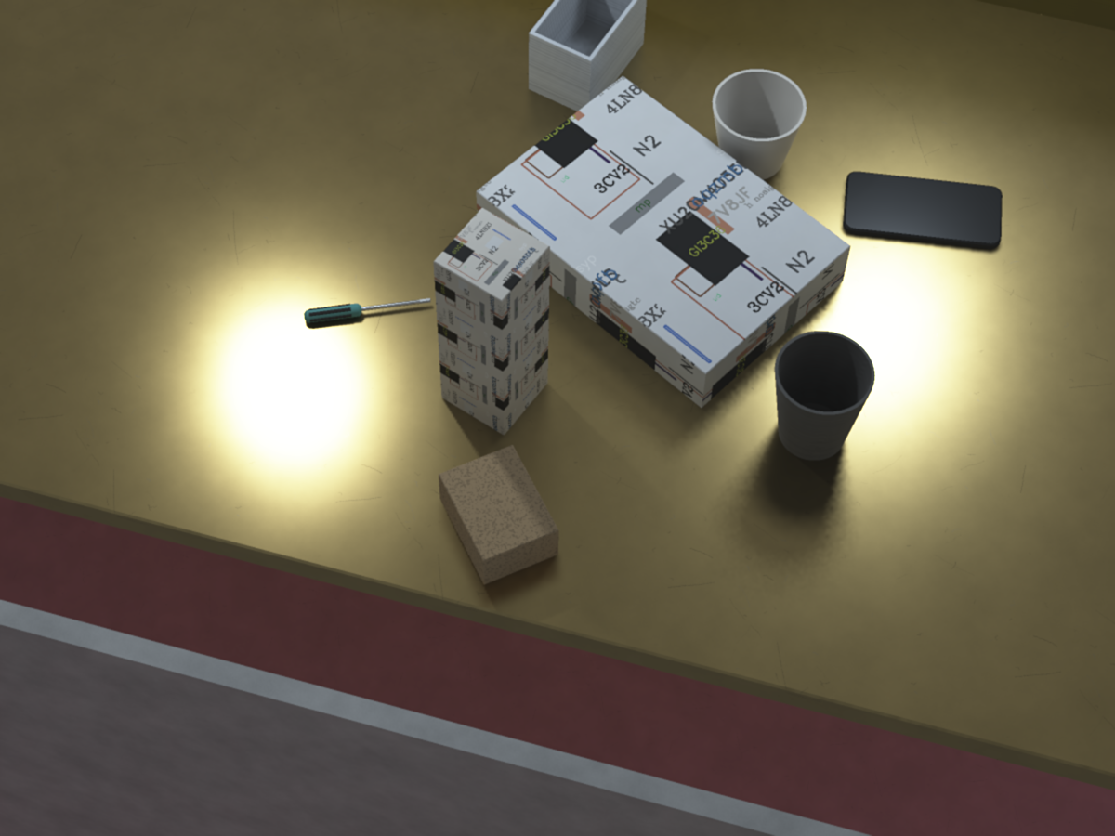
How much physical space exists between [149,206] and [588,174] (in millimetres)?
426

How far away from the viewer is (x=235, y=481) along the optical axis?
6.248 ft

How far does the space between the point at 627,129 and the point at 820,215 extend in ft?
0.671

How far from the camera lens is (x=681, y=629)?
6.015 ft

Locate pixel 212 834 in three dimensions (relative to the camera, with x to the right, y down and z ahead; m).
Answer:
(-0.315, 0.380, 1.957)

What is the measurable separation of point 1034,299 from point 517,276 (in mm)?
545

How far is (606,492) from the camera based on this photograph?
1.903 m

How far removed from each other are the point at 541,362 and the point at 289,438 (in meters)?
0.237

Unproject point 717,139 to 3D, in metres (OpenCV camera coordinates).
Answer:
(0.156, -0.270, 2.080)

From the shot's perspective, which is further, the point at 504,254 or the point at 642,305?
the point at 642,305

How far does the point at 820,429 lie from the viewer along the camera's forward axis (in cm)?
186.2

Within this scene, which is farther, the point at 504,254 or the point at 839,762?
the point at 839,762

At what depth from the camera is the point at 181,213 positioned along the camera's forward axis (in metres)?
2.061

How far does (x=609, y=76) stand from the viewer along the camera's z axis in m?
2.131

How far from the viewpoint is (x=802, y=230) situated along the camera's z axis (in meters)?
1.987

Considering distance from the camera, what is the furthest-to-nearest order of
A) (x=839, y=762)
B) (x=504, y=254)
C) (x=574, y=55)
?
(x=839, y=762)
(x=574, y=55)
(x=504, y=254)

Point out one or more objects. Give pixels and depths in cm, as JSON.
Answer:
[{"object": "cup", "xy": [758, 118], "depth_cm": 210.6}, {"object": "box", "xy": [667, 239], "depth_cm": 198.0}]

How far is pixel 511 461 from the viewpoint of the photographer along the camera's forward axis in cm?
186.8
